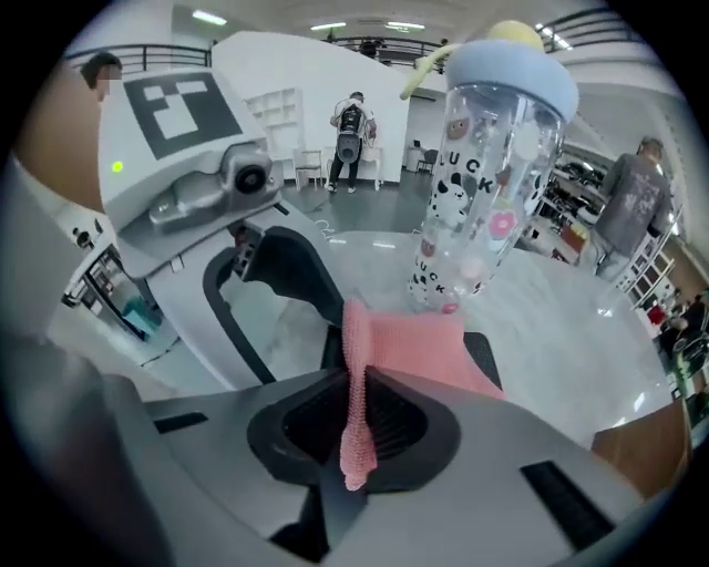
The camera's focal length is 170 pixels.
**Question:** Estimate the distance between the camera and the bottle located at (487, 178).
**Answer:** 2.6 inches

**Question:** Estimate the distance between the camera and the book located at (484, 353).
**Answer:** 4.8 inches

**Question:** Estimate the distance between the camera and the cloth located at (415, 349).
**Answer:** 4.7 inches

